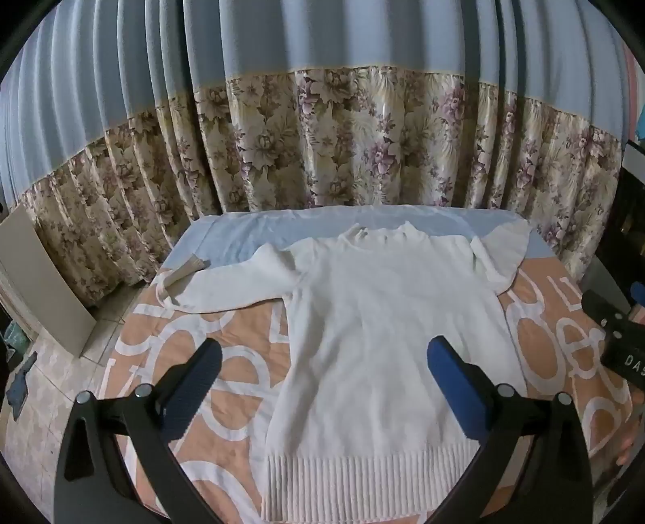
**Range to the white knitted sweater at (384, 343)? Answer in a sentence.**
The range from the camera to the white knitted sweater at (384, 343) is 34.2 centimetres.

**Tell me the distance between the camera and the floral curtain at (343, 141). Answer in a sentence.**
Seen from the camera, the floral curtain at (343, 141) lies at a depth of 76.9 centimetres.

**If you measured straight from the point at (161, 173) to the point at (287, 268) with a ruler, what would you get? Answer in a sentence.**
The actual distance between the point at (161, 173) and the point at (287, 268) is close to 75.6 centimetres.

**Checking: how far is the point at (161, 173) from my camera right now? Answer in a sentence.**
In this image, the depth of the point at (161, 173) is roughly 79.3 centimetres.

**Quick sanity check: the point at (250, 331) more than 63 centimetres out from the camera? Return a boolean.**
False

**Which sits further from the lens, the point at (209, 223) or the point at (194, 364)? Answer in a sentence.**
Between the point at (194, 364) and the point at (209, 223), the more distant from the lens is the point at (209, 223).

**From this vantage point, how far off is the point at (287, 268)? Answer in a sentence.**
The point at (287, 268) lies at roughly 46.4 centimetres from the camera.

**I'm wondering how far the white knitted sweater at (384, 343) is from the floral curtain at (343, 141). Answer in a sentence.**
distance from the floral curtain at (343, 141) to the white knitted sweater at (384, 343) is roughly 67.9 centimetres

